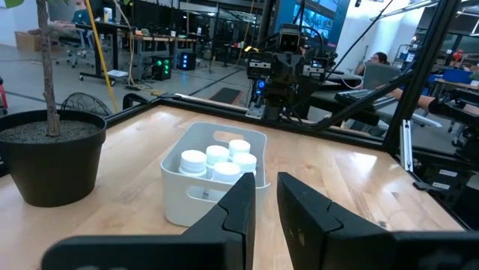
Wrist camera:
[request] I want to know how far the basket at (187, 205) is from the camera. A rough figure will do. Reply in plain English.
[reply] I'd say 30 centimetres.
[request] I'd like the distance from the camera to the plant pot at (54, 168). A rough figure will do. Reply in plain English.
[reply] It's 29 centimetres away.
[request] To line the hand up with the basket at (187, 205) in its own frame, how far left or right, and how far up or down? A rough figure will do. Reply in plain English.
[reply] The alignment correction needed for the basket at (187, 205) in the tool frame is 8 centimetres to the left and 13 centimetres down.
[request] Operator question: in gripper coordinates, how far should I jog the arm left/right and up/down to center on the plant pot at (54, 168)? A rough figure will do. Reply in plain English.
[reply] Move 23 centimetres to the left and 8 centimetres down.
